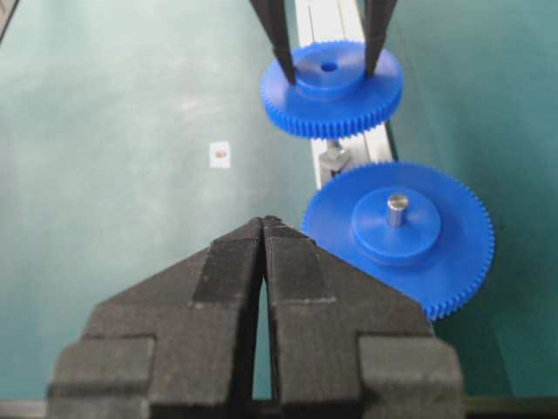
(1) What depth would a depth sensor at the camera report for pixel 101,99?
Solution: ~22 inches
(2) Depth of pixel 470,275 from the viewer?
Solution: ~13 inches
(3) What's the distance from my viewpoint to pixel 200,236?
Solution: ~17 inches
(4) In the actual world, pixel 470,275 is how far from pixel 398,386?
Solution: ~11 inches
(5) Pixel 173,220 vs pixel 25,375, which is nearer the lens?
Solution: Pixel 25,375
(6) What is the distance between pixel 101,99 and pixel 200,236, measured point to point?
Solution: ~8 inches
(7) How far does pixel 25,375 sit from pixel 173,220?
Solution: ~6 inches
